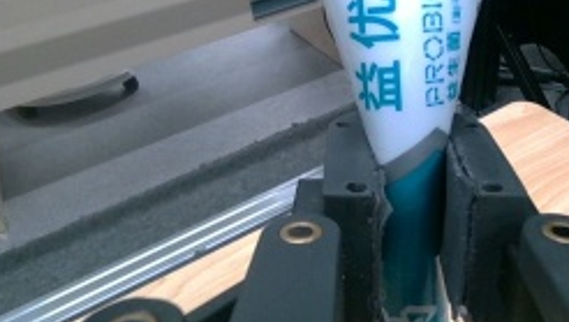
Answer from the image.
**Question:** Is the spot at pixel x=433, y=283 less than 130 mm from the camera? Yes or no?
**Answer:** yes

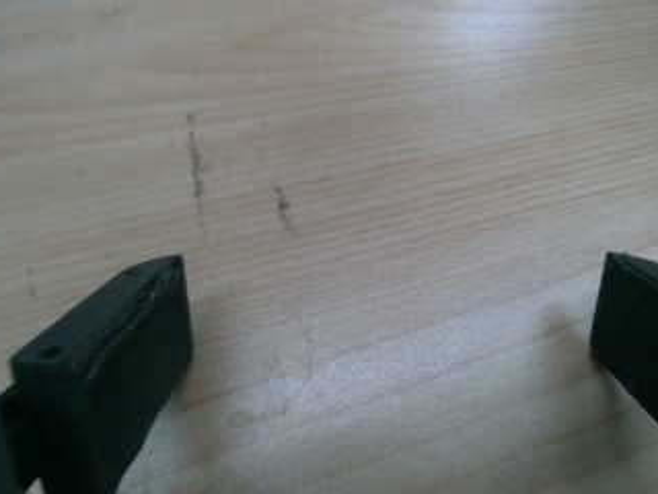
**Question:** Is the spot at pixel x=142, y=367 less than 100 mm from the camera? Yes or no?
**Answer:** yes

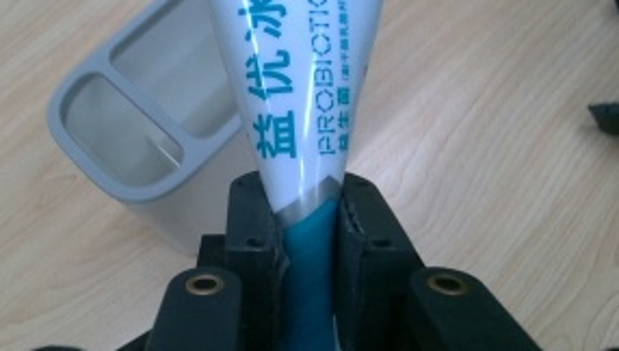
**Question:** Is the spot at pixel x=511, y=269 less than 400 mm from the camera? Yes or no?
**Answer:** yes

